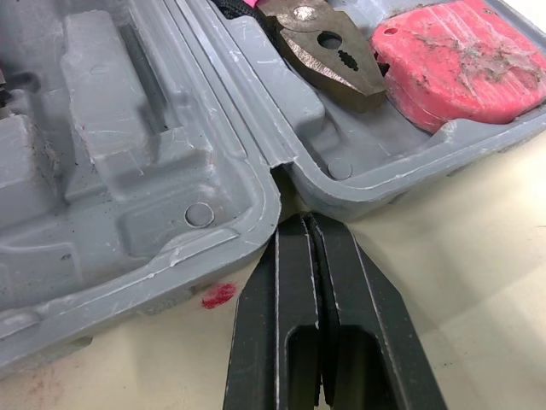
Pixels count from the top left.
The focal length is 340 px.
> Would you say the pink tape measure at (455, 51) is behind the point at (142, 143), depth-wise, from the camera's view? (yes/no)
yes
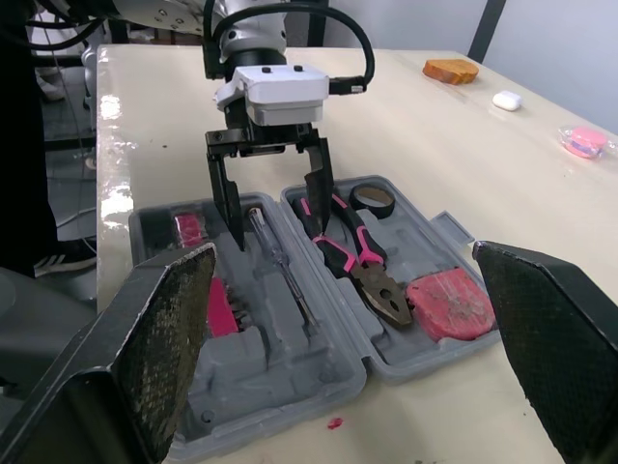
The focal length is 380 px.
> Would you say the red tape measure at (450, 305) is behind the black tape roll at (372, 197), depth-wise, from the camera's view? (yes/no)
no
